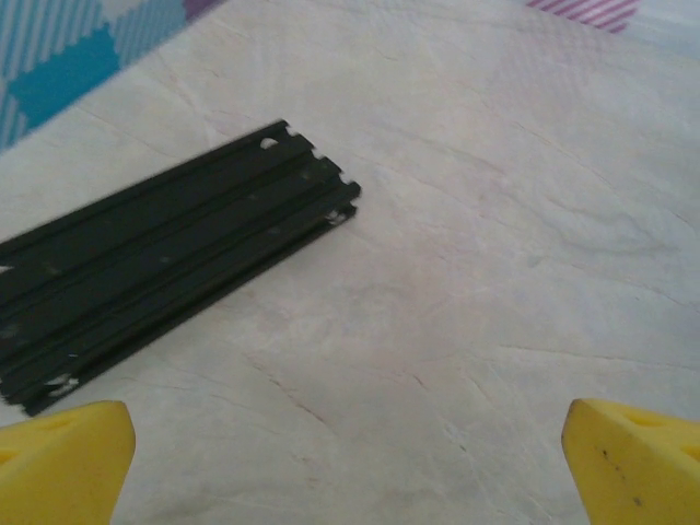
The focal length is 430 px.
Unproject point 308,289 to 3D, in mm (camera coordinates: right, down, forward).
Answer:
(-15, 11, 183)

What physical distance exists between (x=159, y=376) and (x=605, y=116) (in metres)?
0.311

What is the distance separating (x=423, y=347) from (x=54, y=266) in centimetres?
14.2

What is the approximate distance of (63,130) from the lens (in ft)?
0.720

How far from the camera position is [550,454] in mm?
155

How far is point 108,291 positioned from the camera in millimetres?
150

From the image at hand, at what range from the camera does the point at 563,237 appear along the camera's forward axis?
8.60 inches

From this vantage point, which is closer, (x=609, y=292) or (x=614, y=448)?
(x=614, y=448)

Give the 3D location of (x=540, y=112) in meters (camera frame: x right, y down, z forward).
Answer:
(0.130, -0.100, 0.281)

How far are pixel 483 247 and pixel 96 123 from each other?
0.210m

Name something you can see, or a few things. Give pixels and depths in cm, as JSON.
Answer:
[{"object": "black slotted bar", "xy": [163, 263], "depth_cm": 15.9}]

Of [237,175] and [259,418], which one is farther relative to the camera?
[237,175]

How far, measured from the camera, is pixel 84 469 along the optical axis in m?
0.077

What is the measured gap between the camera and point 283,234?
175mm

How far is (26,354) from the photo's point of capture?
13.7 centimetres

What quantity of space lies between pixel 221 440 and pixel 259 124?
168mm

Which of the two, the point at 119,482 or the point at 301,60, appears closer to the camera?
the point at 119,482

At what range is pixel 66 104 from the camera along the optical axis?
29.6 cm
